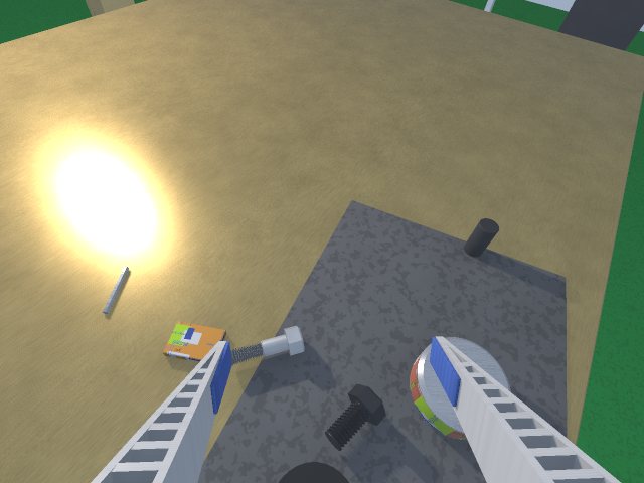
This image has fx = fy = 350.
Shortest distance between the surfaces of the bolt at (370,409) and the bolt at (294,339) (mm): 57 mm
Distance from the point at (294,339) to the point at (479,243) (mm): 254 mm
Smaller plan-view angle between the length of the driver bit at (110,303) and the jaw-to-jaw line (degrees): 85°
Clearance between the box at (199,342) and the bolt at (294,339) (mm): 10 mm
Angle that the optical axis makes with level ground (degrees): 52°
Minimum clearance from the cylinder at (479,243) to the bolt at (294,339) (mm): 241 mm
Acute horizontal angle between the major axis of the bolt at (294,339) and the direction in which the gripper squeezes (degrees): 16°
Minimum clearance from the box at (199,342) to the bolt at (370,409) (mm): 123 mm
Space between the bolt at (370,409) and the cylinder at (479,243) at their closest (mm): 227 mm
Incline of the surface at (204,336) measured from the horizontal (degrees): 0°
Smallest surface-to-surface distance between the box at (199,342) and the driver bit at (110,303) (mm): 77 mm
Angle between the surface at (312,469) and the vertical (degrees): 90°
